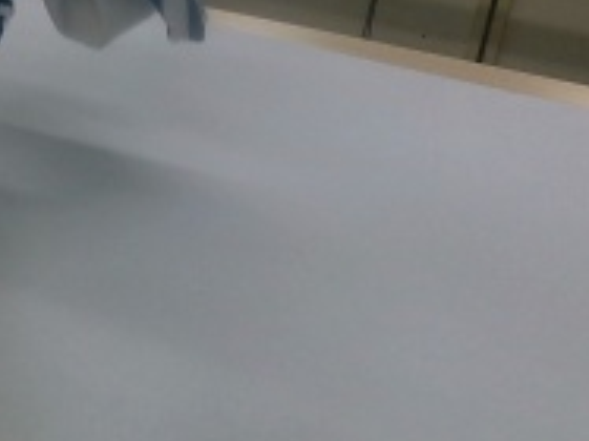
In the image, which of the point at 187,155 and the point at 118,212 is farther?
the point at 187,155

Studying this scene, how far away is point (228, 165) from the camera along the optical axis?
0.321m

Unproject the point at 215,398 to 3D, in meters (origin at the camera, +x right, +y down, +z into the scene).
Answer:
(-0.024, 0.053, 0.206)

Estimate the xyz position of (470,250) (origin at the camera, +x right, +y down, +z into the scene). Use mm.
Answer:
(69, 11, 286)

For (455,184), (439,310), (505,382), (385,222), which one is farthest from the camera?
(455,184)

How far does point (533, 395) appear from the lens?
22.4 cm

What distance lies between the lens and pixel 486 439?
0.680ft

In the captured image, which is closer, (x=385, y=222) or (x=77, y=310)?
(x=77, y=310)

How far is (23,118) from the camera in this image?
0.340 metres

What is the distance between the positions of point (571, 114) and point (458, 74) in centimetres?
12.1

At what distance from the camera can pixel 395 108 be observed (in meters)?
0.395

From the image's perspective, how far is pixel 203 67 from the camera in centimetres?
42.0

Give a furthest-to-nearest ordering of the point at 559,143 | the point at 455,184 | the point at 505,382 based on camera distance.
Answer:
1. the point at 559,143
2. the point at 455,184
3. the point at 505,382

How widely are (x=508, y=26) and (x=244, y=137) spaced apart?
4.059ft

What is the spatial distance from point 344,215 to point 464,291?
60 mm

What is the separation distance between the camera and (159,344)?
8.68 inches

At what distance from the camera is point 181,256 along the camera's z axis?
260 millimetres

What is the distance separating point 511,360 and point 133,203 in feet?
0.510

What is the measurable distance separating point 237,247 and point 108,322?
6.4cm

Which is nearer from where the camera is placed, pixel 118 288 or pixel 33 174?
pixel 118 288

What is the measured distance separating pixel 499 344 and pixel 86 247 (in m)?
0.151

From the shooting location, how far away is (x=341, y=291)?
0.255m

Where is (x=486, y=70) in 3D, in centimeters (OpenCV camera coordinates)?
(14.0, -11.2, 52.6)
